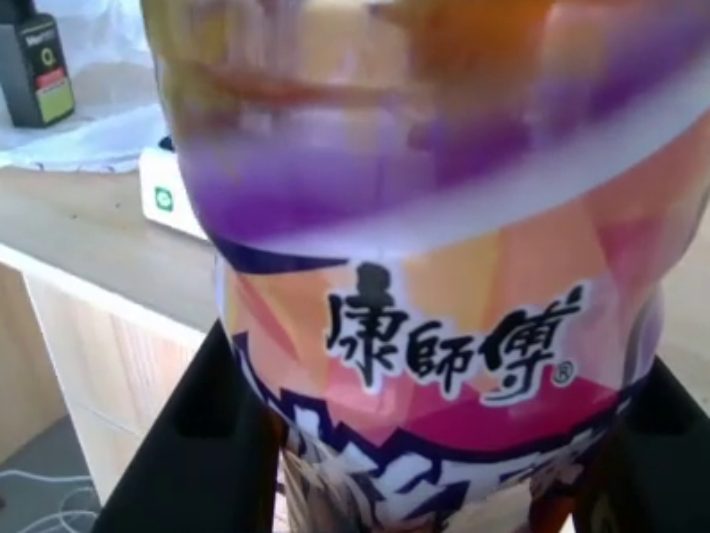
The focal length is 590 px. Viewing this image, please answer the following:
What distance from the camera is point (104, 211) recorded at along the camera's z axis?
0.438 meters

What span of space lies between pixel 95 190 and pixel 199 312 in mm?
184

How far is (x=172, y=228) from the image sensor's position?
0.416 meters

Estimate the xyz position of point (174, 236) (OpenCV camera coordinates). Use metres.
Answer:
(-0.124, -0.020, 0.409)

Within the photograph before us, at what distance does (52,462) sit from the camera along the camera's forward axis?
4.643 feet

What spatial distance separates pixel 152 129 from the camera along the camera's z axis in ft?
1.660

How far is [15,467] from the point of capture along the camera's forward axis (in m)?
1.409

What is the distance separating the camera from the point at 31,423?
1435 mm

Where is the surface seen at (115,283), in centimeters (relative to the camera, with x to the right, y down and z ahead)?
(-14.8, 1.1, 36.8)

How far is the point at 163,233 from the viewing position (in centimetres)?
41.2

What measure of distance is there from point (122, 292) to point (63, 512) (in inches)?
47.60

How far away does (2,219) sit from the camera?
0.427 metres

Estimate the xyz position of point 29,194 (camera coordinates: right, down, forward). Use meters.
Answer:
(-0.250, -0.056, 0.459)

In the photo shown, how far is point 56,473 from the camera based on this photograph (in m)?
1.393
